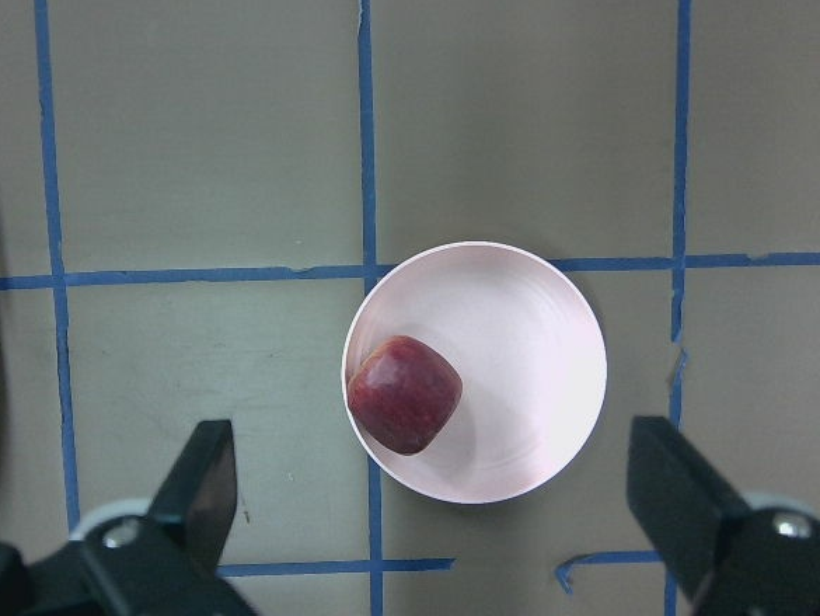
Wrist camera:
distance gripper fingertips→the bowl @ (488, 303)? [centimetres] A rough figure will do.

35

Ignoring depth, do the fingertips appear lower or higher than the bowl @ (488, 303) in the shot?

Lower.

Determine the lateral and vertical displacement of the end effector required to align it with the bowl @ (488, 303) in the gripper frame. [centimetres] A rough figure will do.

right by 6 and down by 5

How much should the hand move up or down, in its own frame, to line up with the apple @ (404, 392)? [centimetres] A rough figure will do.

down by 9

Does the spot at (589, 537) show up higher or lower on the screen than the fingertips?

Lower.

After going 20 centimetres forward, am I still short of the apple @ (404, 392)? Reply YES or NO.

YES.

